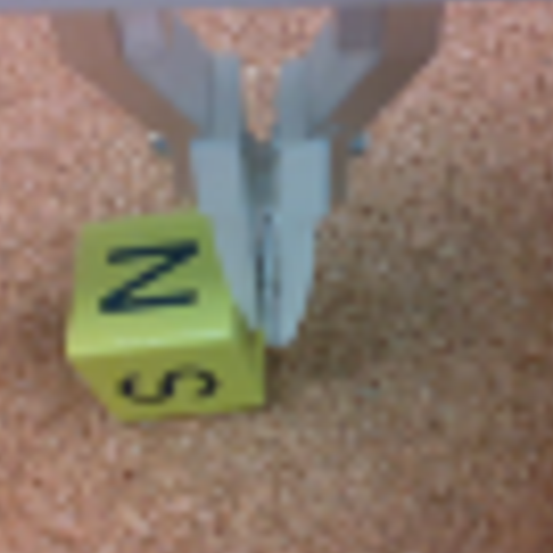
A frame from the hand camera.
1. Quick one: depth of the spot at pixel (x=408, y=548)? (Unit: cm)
17.9
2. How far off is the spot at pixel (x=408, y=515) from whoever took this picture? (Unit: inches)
7.2
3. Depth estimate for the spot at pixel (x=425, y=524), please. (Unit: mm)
181
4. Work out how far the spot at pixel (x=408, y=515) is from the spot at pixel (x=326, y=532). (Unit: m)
0.018
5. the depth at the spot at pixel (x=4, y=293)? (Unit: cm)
22.4
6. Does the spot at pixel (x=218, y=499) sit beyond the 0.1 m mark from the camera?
Yes
